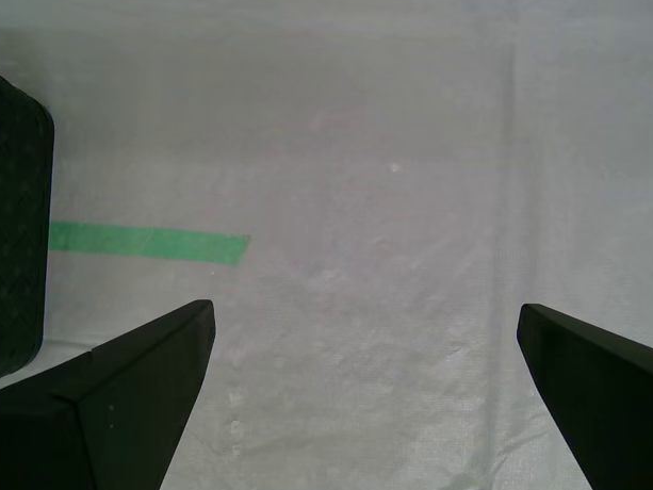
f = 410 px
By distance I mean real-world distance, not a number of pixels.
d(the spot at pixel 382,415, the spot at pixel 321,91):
0.215 m.
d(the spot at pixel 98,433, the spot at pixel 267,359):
0.207 m.
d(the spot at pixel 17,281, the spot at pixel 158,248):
0.079 m.
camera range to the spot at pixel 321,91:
0.271 m.
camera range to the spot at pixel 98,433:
0.062 m.
